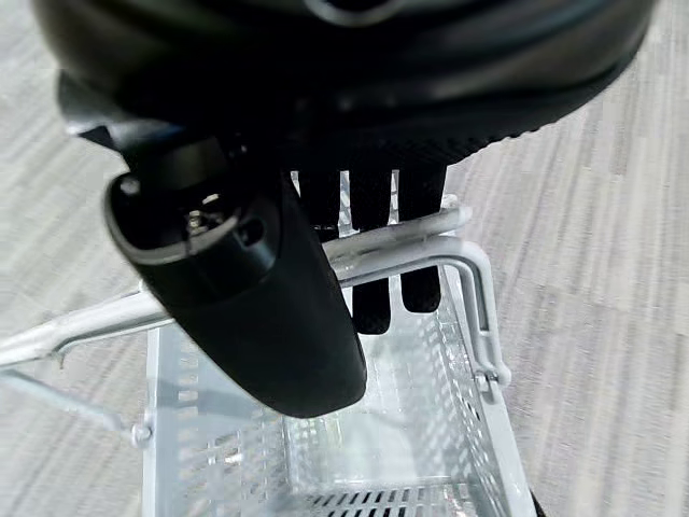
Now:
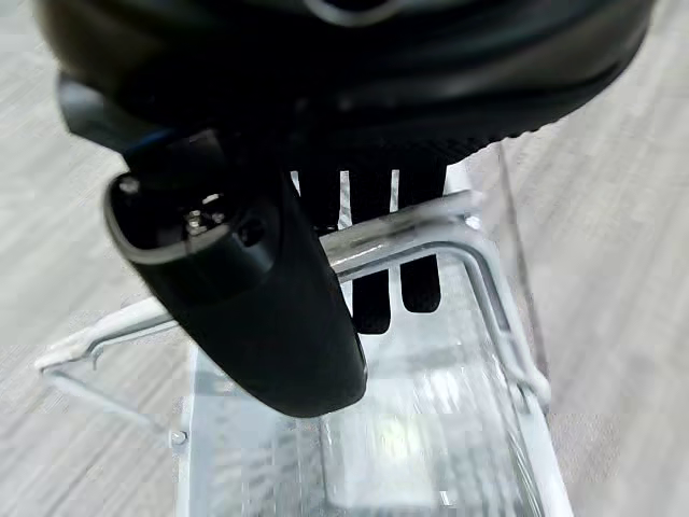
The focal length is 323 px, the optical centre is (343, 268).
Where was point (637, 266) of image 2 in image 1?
[509, 214]
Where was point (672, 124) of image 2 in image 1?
hidden
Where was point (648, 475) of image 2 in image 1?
[528, 378]
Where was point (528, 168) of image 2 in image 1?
hidden
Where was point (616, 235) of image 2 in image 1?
[491, 190]
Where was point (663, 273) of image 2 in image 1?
[529, 217]
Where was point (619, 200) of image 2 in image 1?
[492, 162]
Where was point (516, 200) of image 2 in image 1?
hidden
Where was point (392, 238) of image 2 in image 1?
moved
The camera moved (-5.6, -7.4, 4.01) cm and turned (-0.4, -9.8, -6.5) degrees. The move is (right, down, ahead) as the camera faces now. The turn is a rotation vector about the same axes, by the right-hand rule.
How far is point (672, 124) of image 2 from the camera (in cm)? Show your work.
Match in image 1: hidden, so can't triangulate
Depth ≈ 73.7 cm
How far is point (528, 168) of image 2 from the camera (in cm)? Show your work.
Match in image 1: hidden, so can't triangulate
Depth ≈ 76.6 cm
